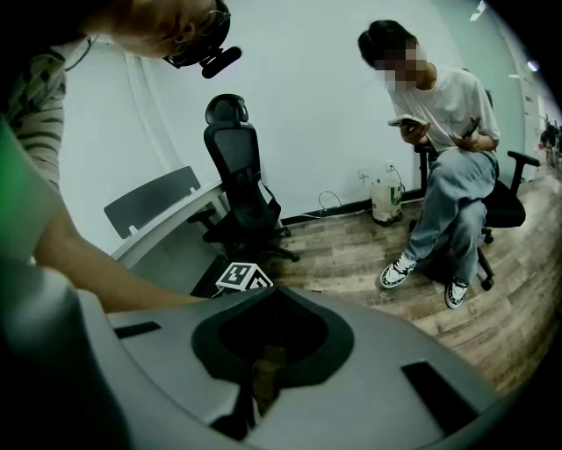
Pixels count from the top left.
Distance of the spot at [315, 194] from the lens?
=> 123.2 centimetres.
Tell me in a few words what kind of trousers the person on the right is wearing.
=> Blue jeans
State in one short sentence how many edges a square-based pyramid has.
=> A square-based pyramid has eight edges.
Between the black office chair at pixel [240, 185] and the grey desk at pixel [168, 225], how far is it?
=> 45.6 centimetres.
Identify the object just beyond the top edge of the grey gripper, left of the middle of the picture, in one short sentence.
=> It is a white block with black-and-white square marker patterns on its faces.
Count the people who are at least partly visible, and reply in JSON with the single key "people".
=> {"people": 2}
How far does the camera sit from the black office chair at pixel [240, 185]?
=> 75.2 centimetres.
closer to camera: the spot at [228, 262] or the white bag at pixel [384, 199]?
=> The white bag at pixel [384, 199].
